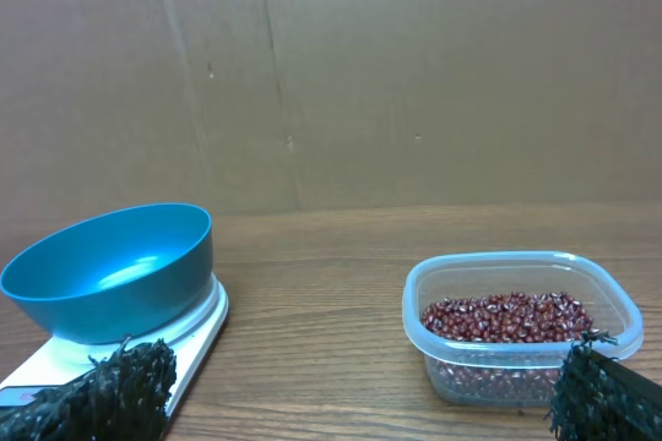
**Question:** Someone facing the camera is told to glance toward the beans near 509,320. With 12 o'clock straight ahead, should they glance nearer 3 o'clock or 9 o'clock?
**Answer:** 9 o'clock

**Question:** Which way should the wrist camera pan, left or right, to bring the beans near 509,320 to the middle of the image?
**Answer:** right

